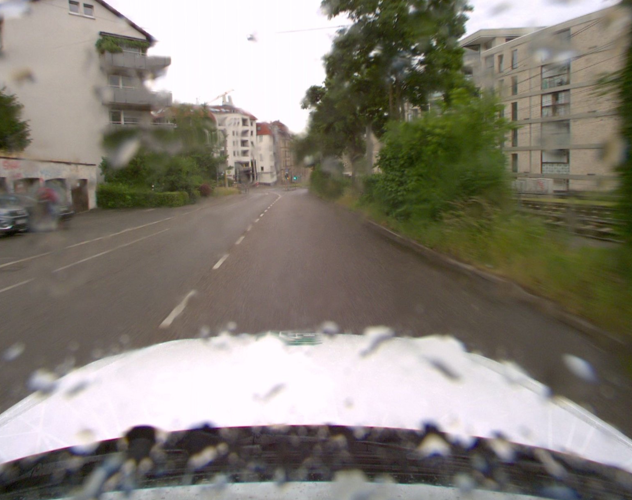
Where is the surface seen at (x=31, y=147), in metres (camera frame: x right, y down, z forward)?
(-20.49, -7.10, 26.34)

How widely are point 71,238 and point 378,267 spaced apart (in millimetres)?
10479

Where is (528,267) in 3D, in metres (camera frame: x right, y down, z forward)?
(2.87, 0.19, 5.84)

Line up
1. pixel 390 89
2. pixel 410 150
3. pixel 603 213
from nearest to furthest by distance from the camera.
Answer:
pixel 603 213 < pixel 410 150 < pixel 390 89

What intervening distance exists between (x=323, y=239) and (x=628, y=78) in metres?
7.22

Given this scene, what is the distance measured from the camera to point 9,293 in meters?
6.09

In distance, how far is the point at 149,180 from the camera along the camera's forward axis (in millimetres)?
28238

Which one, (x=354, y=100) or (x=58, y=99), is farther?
(x=58, y=99)

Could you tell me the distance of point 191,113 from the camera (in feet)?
215

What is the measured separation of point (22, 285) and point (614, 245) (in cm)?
865

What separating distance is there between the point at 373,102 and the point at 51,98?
24.6m

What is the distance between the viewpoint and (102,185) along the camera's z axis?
26.8 m

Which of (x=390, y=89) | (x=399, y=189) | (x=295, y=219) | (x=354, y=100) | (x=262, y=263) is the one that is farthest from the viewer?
(x=295, y=219)

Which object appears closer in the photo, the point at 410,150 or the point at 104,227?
the point at 410,150

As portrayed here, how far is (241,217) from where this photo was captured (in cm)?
1874

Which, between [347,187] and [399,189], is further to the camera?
[347,187]

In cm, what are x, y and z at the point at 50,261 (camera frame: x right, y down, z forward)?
(-607, 26, 880)

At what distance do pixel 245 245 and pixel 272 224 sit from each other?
207 inches

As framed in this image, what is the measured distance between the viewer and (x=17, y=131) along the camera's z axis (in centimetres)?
2212

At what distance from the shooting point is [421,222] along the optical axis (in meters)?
9.80

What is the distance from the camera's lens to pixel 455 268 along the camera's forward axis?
7.14 metres

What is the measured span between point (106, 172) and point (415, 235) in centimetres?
2558

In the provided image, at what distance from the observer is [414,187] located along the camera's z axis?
10.0 m
